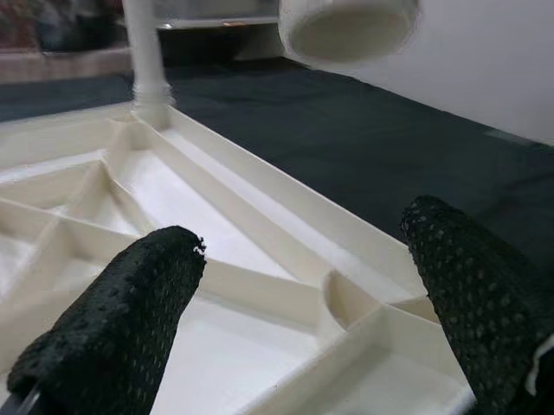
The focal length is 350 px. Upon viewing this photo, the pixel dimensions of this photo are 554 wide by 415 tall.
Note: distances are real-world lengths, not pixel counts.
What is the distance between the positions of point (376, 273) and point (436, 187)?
0.597ft

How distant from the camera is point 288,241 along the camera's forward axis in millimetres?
258

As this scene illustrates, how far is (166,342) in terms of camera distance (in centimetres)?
7.7

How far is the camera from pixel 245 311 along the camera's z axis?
0.22 metres

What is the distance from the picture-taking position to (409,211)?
100 mm

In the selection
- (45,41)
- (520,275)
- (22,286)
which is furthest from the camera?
(45,41)

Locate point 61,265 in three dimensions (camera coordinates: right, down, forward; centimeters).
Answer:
(-14.5, 4.0, 23.5)

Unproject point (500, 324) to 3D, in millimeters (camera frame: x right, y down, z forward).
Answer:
(41, 22, 64)

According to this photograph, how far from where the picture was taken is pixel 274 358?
19.4cm

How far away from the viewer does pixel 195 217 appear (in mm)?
306

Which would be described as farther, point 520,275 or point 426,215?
point 426,215

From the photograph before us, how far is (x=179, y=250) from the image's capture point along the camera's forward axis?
8.6 centimetres

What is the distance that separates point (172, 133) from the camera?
458 millimetres

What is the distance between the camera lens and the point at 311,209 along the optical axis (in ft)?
0.94

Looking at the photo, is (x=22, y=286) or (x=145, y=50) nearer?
(x=22, y=286)

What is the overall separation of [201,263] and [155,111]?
1.423 ft

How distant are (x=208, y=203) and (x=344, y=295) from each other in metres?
0.16

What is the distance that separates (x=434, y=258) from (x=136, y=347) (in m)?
0.07

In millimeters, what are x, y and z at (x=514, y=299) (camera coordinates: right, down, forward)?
(42, 17, 62)

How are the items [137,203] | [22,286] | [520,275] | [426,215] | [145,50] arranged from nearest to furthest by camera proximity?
[520,275] < [426,215] < [22,286] < [137,203] < [145,50]

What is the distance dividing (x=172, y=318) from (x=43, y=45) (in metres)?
1.17

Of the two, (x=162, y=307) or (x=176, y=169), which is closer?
(x=162, y=307)

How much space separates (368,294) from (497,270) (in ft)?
0.46
